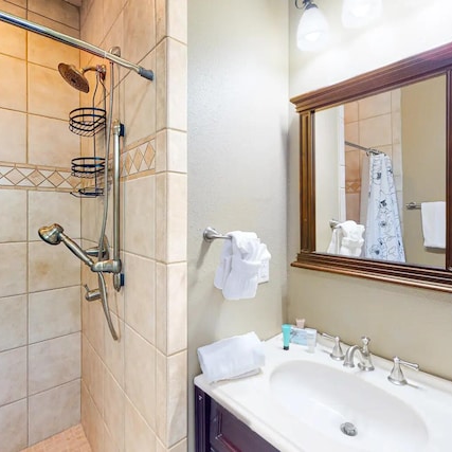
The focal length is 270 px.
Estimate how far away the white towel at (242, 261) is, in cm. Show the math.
Opposite edges: (238, 230), (238, 300)
Real span ≈ 23.8 cm
Span in pixels = 300 − 230 = 70 px
Depth = focal length × real span ÷ span in pixels = 270 × 23.8 ÷ 70 = 91.8 cm
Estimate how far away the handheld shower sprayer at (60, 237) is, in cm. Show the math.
Opposite edges: (38, 230), (94, 263)
Real span ≈ 27.5 cm
Span in pixels = √((94 − 38)² + (263 − 230)²) = 65 px
Depth = focal length × real span ÷ span in pixels = 270 × 27.5 ÷ 65 = 114.2 cm
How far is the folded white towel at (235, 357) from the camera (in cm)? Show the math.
Opposite edges: (199, 366), (264, 350)
Real span ≈ 22.3 cm
Span in pixels = √((264 − 199)² + (366 − 350)²) = 67 px
Depth = focal length × real span ÷ span in pixels = 270 × 22.3 ÷ 67 = 89.9 cm
